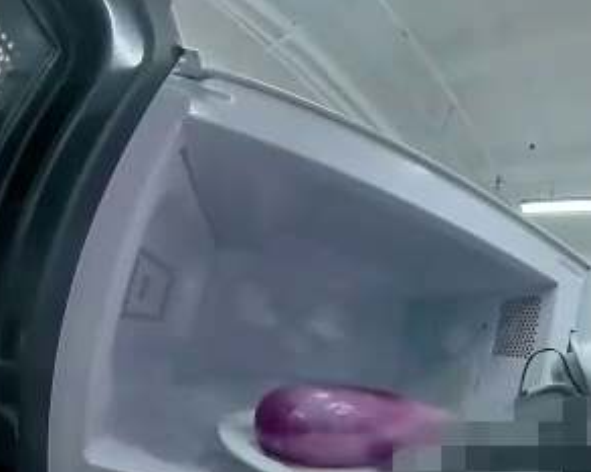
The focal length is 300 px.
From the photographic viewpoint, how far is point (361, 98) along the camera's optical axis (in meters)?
2.505

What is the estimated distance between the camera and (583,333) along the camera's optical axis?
16.5 centimetres

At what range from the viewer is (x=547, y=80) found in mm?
2288

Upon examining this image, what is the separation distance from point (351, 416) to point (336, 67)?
8.659ft

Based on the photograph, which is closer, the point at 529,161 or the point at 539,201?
the point at 539,201

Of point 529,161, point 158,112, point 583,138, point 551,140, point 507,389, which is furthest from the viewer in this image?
point 529,161

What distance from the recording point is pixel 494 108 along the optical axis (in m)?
2.867

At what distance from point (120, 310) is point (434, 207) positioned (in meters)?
0.182

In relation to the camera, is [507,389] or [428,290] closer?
[507,389]

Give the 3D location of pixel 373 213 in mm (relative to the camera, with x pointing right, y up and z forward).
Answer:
(50, 16, 202)

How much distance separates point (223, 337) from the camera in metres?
0.382

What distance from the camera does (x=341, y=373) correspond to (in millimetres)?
387

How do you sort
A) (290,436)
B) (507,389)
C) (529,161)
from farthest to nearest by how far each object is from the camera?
1. (529,161)
2. (507,389)
3. (290,436)

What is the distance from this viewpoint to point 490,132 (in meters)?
3.119

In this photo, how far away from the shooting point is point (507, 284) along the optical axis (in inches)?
8.60

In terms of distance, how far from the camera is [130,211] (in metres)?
0.151

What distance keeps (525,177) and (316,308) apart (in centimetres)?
396.8

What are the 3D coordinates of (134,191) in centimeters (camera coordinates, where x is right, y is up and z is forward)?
(-7.6, 2.3, 15.2)

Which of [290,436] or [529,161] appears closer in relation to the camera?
[290,436]

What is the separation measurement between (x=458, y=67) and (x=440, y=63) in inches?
7.02

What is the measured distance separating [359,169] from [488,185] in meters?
3.824

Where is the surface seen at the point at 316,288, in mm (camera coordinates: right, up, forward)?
(27, -69, 408)

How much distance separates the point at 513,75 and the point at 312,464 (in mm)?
3516
